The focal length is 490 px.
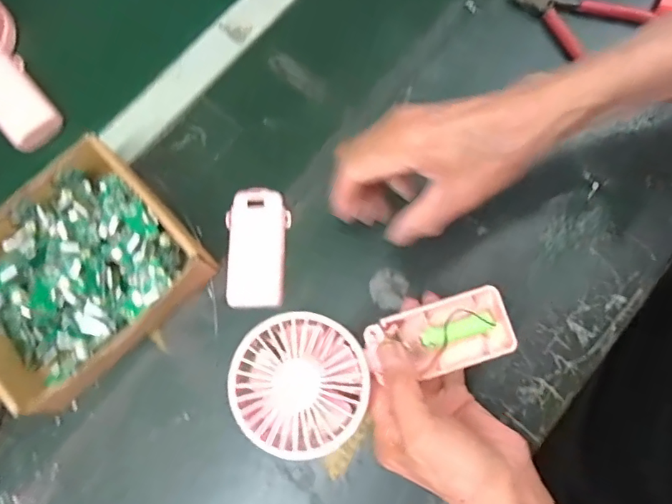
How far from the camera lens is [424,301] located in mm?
341

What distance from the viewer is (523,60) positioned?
0.441 m

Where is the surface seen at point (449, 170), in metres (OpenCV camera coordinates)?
(0.068, -0.049, 0.295)

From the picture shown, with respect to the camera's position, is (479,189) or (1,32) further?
(1,32)

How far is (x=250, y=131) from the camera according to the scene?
1.444 ft

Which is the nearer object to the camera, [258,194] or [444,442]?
[444,442]

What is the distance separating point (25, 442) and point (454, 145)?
1.261ft

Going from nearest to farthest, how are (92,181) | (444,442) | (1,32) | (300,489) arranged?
(444,442)
(300,489)
(92,181)
(1,32)

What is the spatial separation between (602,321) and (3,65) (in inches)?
21.74

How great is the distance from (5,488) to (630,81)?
51.0 cm

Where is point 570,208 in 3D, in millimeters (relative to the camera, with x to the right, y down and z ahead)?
(194, -36, 401)

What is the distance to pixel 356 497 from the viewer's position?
36.2cm

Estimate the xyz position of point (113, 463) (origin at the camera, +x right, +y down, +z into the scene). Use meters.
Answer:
(-0.167, 0.159, 0.379)

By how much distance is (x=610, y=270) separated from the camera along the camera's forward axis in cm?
38.5

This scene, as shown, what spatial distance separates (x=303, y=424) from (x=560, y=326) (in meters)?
0.212

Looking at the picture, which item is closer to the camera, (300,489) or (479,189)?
(479,189)

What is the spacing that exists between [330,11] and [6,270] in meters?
0.345

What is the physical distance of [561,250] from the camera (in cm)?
39.6

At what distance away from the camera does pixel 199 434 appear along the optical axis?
381 mm

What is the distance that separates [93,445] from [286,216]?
0.230 m

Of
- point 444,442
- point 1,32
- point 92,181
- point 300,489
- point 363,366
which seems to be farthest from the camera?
point 1,32

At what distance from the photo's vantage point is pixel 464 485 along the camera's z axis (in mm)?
277

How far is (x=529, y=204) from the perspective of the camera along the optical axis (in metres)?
0.410
